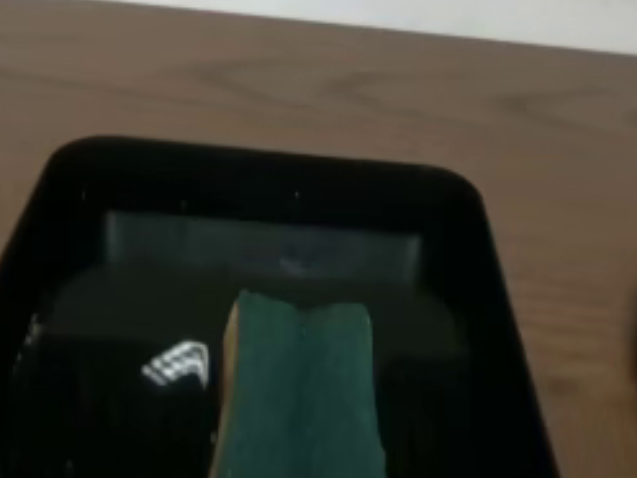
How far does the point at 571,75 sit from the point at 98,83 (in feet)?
1.021

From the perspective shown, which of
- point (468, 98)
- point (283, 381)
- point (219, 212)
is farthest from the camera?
point (468, 98)

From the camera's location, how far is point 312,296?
368 millimetres

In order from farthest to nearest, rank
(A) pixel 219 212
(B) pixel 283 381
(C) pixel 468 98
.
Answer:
1. (C) pixel 468 98
2. (A) pixel 219 212
3. (B) pixel 283 381

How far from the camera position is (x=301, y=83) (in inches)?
19.77

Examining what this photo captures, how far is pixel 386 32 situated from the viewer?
1.872 ft

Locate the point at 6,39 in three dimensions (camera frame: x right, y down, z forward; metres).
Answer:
(-0.192, -0.123, 0.515)

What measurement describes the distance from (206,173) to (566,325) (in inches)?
6.79

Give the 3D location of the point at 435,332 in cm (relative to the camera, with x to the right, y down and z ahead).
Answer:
(4.9, 3.9, 35.3)

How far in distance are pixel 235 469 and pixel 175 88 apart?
0.887 feet

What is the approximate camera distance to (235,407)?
0.295 meters

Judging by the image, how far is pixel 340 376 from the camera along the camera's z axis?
31.0cm

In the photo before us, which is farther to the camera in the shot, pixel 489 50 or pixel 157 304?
pixel 489 50

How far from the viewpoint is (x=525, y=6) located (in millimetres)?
559

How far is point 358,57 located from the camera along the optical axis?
21.12 inches

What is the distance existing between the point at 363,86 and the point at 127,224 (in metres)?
0.187

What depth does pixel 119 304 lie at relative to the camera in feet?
1.180

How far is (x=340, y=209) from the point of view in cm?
38.9

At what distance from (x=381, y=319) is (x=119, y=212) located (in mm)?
129

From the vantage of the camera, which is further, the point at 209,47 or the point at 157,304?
the point at 209,47

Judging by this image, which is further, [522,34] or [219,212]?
[522,34]

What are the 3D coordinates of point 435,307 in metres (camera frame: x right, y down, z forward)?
(0.051, 0.029, 0.365)

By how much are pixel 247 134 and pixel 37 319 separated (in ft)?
0.526
